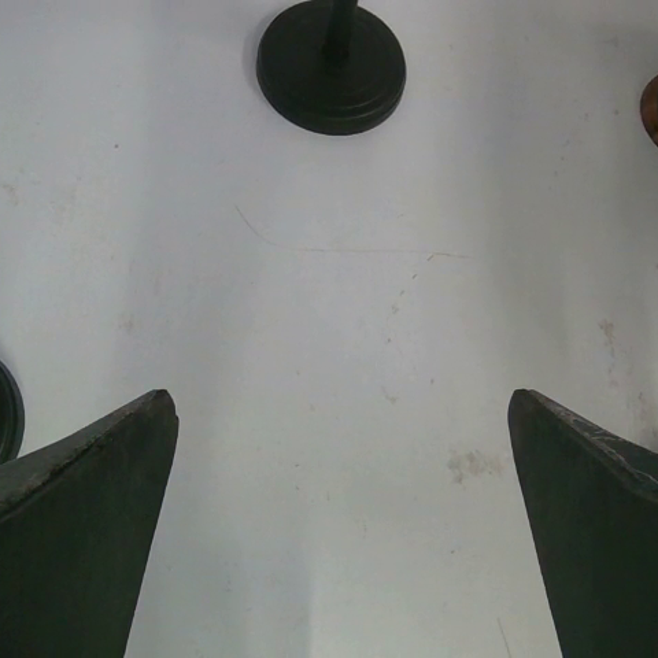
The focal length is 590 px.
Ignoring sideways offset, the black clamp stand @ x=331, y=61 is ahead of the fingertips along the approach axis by 34.7 cm.
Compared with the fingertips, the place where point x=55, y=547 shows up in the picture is lower.
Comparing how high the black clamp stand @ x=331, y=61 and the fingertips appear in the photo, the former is higher.
